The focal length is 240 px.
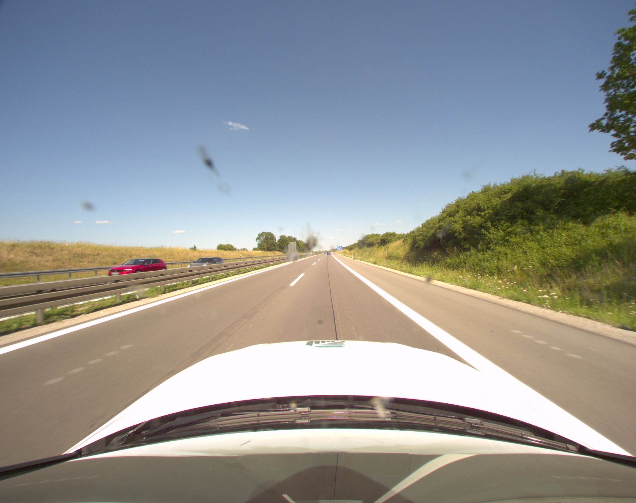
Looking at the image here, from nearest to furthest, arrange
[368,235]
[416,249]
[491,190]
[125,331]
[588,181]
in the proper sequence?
[125,331]
[588,181]
[491,190]
[416,249]
[368,235]

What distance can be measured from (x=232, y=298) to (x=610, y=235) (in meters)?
13.7

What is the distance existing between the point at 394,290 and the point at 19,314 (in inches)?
399

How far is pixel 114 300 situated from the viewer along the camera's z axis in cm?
787

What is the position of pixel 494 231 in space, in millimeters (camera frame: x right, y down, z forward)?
(9687, -1023, 13389)

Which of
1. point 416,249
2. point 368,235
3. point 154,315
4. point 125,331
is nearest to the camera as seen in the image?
point 125,331

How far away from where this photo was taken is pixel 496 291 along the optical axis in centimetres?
863

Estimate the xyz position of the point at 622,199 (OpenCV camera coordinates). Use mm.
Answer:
(13110, -2185, 10399)

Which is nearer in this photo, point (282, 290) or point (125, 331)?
point (125, 331)

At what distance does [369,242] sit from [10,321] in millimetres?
64411

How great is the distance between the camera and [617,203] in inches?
398

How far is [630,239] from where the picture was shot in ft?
26.2

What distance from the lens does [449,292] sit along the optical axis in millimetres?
8750

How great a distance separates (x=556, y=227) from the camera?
10.6 meters

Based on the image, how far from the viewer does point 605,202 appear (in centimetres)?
1046

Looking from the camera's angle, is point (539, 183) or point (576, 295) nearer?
point (576, 295)

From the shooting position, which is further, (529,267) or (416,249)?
(416,249)

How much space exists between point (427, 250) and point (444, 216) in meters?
4.49

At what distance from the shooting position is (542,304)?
666 centimetres

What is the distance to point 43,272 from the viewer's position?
655 inches

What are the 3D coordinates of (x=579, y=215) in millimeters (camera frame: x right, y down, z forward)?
(12100, -1606, 11205)

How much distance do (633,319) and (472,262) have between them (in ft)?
27.8

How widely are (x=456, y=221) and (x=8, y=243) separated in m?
36.3
